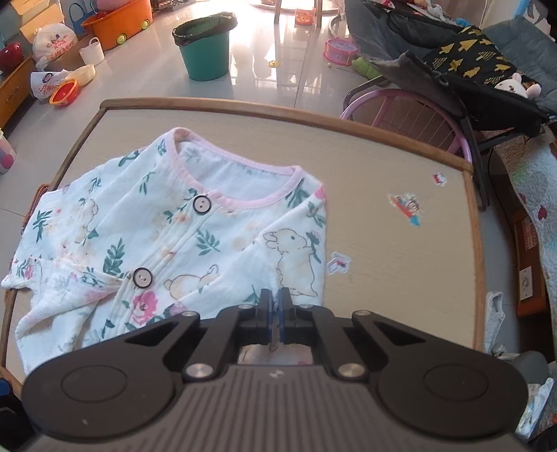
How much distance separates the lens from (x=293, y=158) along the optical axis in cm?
24.0

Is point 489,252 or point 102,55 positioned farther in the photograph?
point 102,55

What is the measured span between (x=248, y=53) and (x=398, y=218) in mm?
1299

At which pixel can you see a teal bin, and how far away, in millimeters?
(205, 52), 835 millimeters

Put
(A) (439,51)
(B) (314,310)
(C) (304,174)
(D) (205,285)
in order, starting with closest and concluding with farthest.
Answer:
(B) (314,310)
(D) (205,285)
(C) (304,174)
(A) (439,51)

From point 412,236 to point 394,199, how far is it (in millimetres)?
40

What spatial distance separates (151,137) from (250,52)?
119.7 cm

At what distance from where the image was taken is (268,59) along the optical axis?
1.076 m

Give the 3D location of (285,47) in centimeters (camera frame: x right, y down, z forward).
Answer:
(5.5, -101.2, 114.7)

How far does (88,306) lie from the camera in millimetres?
164

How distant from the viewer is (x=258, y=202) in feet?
0.695

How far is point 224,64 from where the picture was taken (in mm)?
953

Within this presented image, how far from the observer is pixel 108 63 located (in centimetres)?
112.6

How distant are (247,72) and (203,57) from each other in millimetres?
230

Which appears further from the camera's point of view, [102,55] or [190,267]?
[102,55]

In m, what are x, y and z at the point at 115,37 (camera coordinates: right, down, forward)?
(-1.127, -1.382, 1.163)

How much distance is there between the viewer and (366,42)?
534mm

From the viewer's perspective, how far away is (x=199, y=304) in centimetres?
15.8
